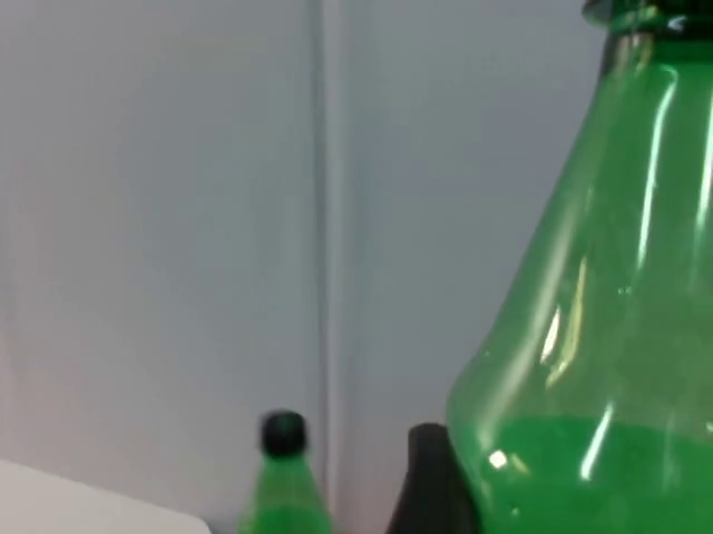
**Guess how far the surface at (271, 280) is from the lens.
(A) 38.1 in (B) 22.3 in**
B

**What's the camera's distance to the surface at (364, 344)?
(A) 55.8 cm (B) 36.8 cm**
A

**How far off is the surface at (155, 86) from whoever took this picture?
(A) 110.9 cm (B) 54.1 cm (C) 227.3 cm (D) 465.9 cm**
B

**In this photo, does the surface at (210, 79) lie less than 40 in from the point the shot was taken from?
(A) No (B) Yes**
B

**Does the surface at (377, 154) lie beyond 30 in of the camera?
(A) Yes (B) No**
B

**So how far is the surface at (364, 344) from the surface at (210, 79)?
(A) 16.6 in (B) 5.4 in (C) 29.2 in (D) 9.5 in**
D

